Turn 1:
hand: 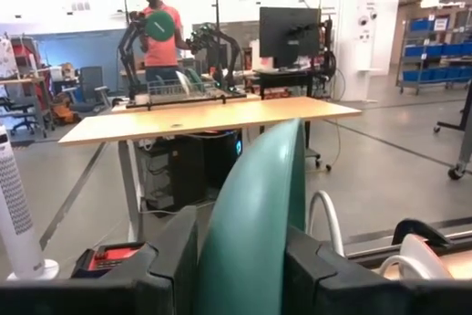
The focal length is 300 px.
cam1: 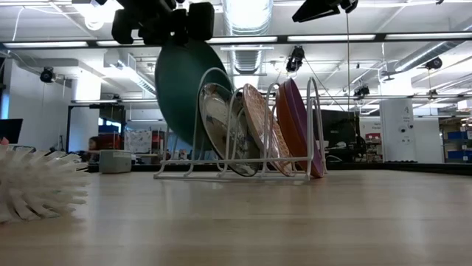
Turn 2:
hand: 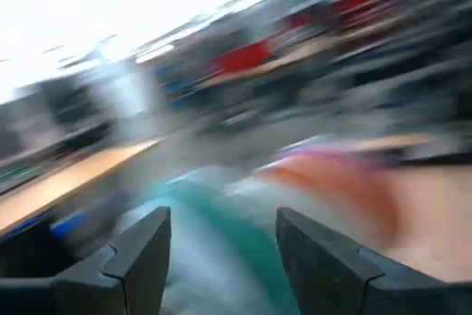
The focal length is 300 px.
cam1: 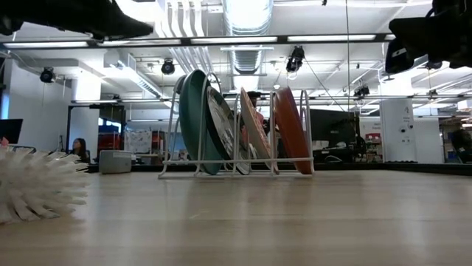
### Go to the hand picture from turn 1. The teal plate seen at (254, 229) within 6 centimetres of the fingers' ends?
yes

